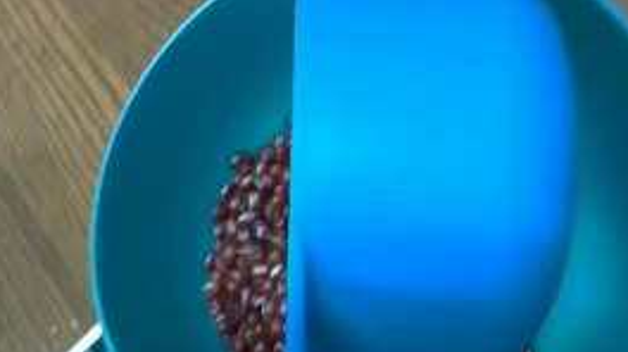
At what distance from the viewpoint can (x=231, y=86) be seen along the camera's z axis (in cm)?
26.8

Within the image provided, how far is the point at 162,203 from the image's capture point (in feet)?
0.850

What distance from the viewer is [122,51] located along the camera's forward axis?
380 mm

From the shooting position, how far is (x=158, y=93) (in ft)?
0.816

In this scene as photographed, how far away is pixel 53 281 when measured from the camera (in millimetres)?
355

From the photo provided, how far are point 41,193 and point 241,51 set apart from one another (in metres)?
0.161

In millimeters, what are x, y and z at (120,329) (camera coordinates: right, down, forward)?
(-58, 46, 227)

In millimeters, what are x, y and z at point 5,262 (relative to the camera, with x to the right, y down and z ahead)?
(-146, 42, 366)

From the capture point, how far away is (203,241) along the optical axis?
0.274 metres

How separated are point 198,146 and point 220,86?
22mm

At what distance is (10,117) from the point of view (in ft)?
1.279

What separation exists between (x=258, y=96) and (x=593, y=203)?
0.388ft

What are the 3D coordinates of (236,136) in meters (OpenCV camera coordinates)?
(-0.027, -0.013, 0.280)

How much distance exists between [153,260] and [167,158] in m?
0.034

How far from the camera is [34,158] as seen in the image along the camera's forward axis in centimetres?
37.8

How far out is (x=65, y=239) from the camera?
0.359 meters
